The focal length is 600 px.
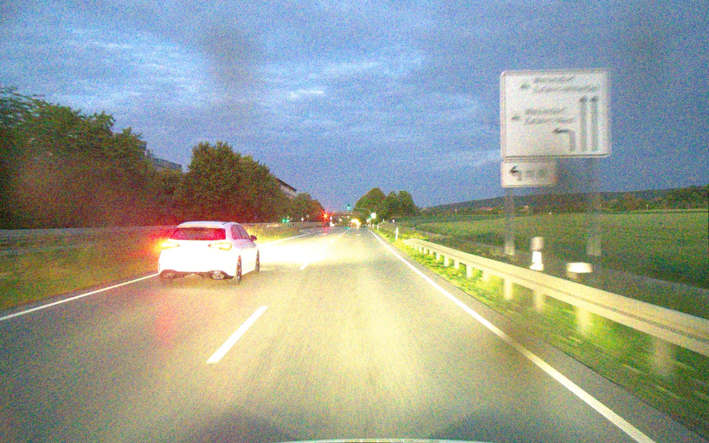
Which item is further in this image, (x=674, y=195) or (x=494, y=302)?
(x=674, y=195)

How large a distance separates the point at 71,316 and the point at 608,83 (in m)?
12.4

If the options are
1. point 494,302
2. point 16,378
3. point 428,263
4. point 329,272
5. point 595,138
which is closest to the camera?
point 16,378

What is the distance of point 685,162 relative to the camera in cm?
1362

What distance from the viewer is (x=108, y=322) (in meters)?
8.60

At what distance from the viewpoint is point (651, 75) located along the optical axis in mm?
13748

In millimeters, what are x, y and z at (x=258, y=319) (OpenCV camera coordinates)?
(-1566, 1483, 9164)

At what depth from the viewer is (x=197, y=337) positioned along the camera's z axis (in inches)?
300

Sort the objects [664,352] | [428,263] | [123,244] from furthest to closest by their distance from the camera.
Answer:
1. [428,263]
2. [123,244]
3. [664,352]

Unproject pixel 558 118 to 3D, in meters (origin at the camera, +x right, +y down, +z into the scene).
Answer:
(4.75, -2.28, 14.29)

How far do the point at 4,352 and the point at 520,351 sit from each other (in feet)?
19.3

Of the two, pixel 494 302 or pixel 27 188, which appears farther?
pixel 27 188

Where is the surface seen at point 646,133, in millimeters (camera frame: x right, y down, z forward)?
(6639, -1875, 13853)

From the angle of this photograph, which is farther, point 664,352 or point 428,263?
point 428,263

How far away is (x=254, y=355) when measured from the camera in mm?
6732

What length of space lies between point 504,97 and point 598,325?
7.58 meters

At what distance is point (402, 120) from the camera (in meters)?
14.8

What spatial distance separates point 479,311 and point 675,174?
6686 mm

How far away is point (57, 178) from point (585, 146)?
39.8 metres

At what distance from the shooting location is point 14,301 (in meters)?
9.96

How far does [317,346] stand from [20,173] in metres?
35.1

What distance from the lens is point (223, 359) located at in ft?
21.5

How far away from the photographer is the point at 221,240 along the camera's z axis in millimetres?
12588
